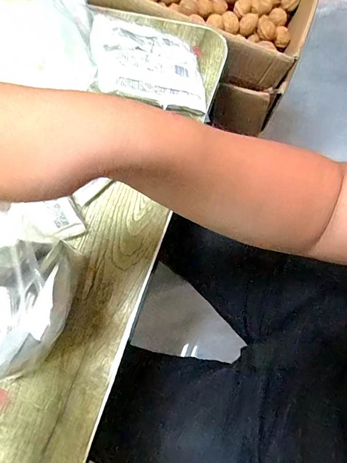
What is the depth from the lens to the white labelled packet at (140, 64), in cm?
41.8
